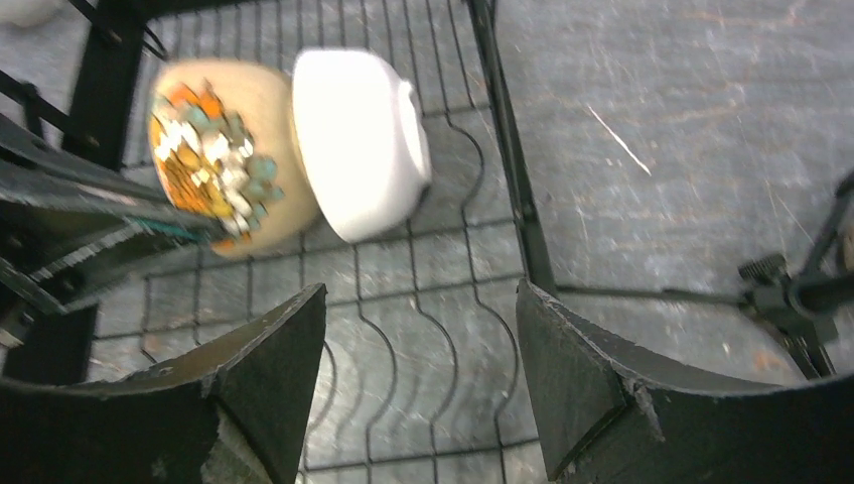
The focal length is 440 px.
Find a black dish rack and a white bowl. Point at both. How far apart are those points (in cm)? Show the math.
Black dish rack: pixel (422, 417), depth: about 25.9 cm
White bowl: pixel (357, 111), depth: about 21.4 cm
Gap across the image: about 17.2 cm
Depth gap = 25.9 - 21.4 = 4.5 cm
Straight-line distance = sqrt(gap across the image^2 + depth gap^2) = sqrt(17.2^2 + 4.5^2) = 17.8 cm
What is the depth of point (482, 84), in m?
0.331
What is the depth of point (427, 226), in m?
0.303
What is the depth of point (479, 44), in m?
0.330
